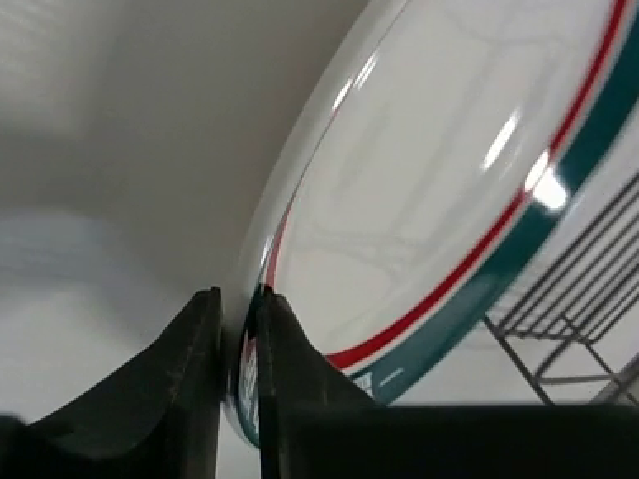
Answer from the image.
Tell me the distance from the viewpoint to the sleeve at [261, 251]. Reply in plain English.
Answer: I can't spot any sleeve.
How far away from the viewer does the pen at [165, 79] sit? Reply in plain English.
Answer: I'd need a view that shows the pen, and this one doesn't.
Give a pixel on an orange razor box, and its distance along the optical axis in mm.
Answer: I don't see an orange razor box.
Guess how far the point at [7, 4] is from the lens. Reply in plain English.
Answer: The z-distance from the camera to the point at [7, 4] is 97 millimeters.
